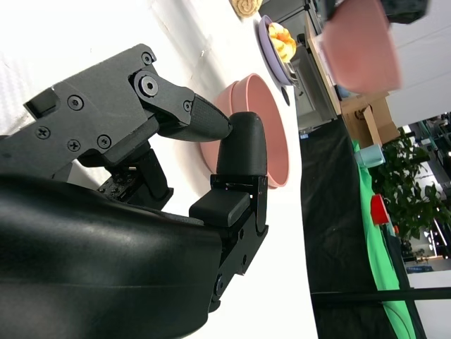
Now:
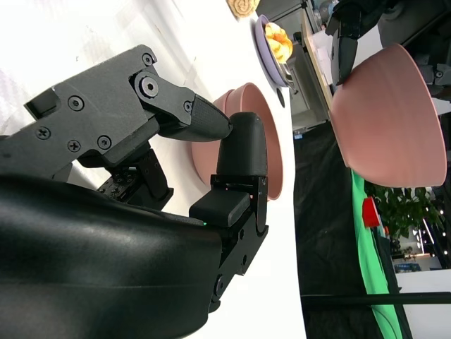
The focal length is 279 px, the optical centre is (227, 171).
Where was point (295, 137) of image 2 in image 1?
[301, 137]
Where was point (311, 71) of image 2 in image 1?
[316, 72]
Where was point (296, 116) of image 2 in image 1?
[301, 118]
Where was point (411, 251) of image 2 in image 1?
[423, 253]
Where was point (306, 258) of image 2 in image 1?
[314, 256]
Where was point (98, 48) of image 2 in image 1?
[109, 41]
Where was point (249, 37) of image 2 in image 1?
[252, 36]
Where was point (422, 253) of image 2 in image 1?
[435, 255]
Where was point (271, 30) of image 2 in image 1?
[275, 29]
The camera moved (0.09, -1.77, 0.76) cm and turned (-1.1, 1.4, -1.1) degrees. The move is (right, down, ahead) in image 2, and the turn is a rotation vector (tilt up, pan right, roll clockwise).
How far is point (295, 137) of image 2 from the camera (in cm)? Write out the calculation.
Match in image 1: (301, 137)
Lens distortion: small
Corrected for the turn = (301, 137) rotated by (1.1, -1.4, 1.1) degrees = (295, 133)
Shift in y = 133 − 137 = -4 px, too small to triangulate
Depth ≈ 106.7 cm
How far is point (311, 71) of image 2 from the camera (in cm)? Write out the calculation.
Match in image 1: (316, 72)
Lens distortion: small
Corrected for the turn = (316, 72) rotated by (1.1, -1.4, 1.1) degrees = (311, 68)
Shift in y = 68 − 71 = -3 px, too small to triangulate
Depth ≈ 165.7 cm
